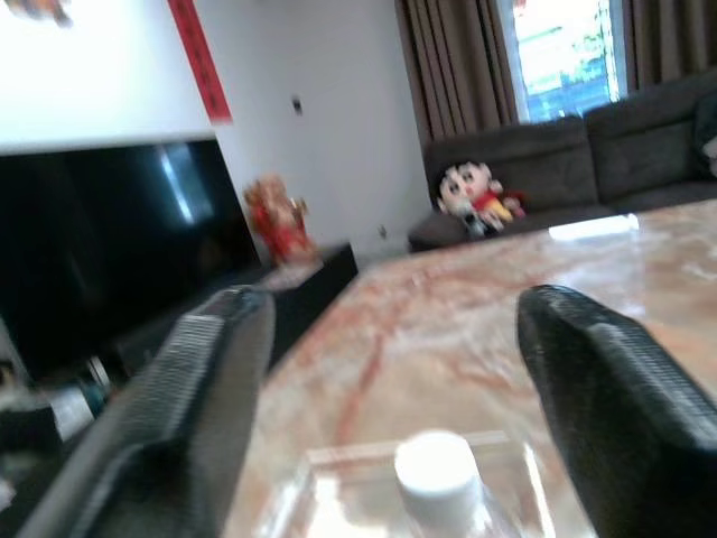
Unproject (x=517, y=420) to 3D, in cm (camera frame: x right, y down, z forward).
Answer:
(12.6, 12.6, 36.1)

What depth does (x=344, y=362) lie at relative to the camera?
55.8 cm

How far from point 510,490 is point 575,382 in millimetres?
263

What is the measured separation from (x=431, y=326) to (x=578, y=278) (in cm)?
20.8

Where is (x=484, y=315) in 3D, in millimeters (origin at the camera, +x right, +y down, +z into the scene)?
(157, 65, 573)

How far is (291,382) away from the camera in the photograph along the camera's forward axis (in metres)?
0.546

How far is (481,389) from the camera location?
1.376 feet

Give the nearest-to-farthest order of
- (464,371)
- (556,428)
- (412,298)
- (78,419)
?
(556,428) → (464,371) → (412,298) → (78,419)

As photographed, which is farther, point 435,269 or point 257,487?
point 435,269

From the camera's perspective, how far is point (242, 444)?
0.076 meters

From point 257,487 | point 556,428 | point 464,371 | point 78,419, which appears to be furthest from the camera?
point 78,419

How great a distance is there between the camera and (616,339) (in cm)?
6.9

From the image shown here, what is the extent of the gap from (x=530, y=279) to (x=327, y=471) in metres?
0.417

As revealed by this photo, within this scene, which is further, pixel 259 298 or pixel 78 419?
pixel 78 419

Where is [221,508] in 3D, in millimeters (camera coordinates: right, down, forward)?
(-21, 37, 68)

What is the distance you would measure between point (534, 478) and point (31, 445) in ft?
3.247

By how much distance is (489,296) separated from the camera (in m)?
0.632

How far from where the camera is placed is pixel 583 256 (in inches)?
26.84

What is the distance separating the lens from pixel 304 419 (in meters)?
0.460

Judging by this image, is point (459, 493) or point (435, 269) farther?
point (435, 269)

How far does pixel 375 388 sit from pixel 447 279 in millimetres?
324

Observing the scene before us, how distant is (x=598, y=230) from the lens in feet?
2.572
